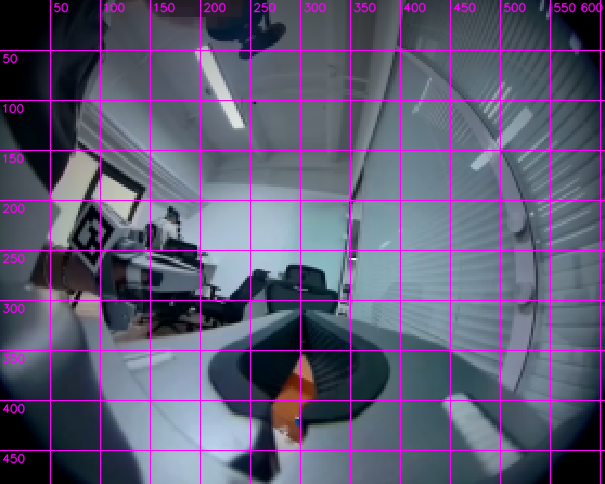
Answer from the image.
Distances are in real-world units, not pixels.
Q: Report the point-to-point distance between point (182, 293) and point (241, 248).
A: 116 centimetres
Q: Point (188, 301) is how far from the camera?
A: 131 centimetres
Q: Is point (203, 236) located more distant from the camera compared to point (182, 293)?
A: Yes
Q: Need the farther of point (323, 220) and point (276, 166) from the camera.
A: Point (276, 166)
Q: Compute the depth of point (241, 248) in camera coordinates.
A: 229 centimetres
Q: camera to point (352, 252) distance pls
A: 202 centimetres
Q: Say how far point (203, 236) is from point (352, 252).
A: 264 centimetres
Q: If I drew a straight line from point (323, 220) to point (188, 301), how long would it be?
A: 206 centimetres
